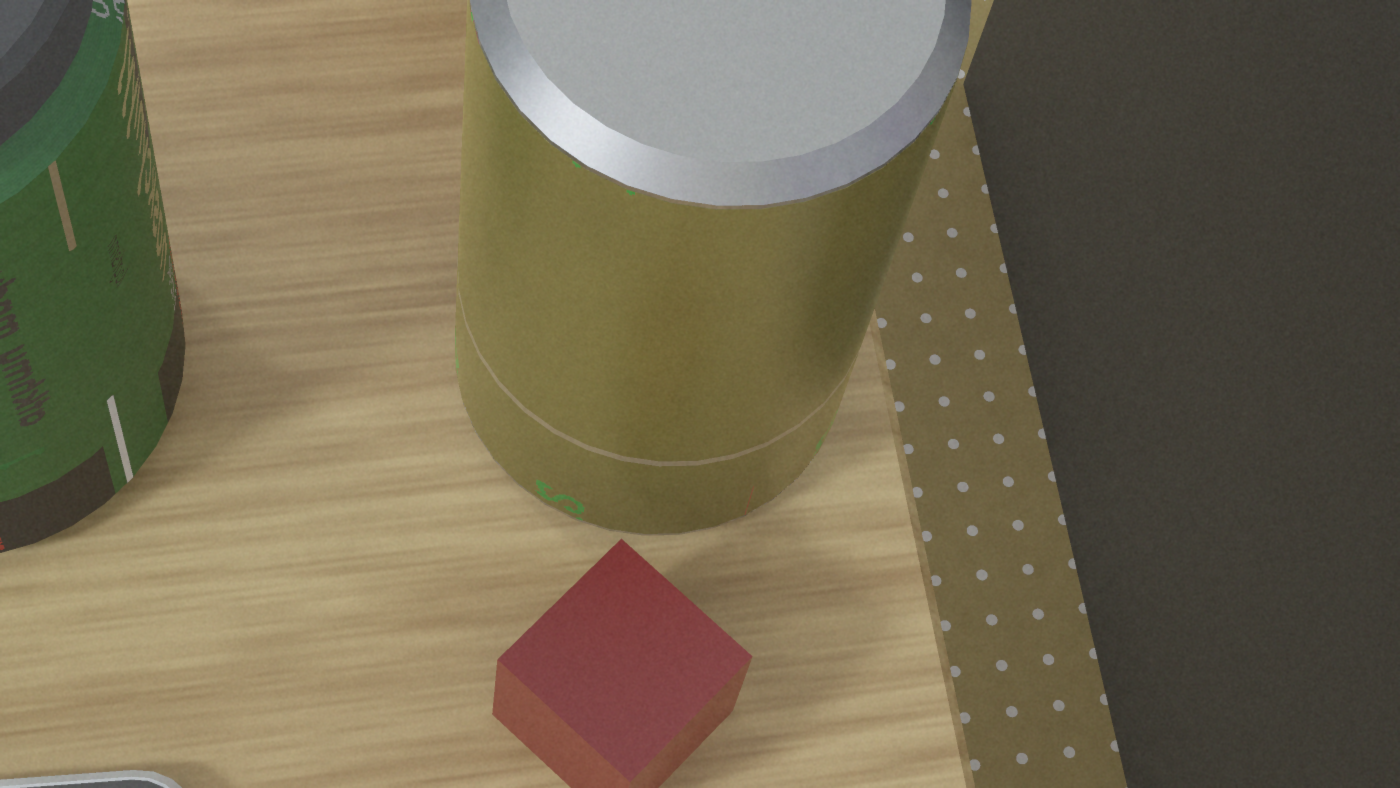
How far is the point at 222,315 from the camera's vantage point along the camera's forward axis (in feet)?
1.475

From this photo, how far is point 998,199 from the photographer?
1.478 metres

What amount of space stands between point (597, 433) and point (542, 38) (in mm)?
84

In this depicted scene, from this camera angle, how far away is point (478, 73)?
0.347 meters

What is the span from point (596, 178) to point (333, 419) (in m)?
0.123

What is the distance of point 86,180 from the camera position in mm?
348

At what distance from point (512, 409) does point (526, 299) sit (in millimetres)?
40

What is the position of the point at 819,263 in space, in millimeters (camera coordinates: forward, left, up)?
(356, -16, 17)

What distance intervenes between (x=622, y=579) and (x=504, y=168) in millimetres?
81

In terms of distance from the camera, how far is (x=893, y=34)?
1.121 feet

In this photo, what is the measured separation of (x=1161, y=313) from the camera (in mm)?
1229

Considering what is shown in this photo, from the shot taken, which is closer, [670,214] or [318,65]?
[670,214]

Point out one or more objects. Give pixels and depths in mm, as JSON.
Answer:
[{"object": "cube", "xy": [619, 678], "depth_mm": 401}]

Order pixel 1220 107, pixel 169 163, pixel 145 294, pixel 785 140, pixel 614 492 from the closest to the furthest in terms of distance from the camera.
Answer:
pixel 785 140
pixel 145 294
pixel 614 492
pixel 169 163
pixel 1220 107

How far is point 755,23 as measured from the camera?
0.340 meters

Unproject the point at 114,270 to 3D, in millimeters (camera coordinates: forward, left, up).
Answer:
(374, 82, 17)

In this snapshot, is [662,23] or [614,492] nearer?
[662,23]

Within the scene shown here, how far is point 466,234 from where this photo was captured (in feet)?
1.288
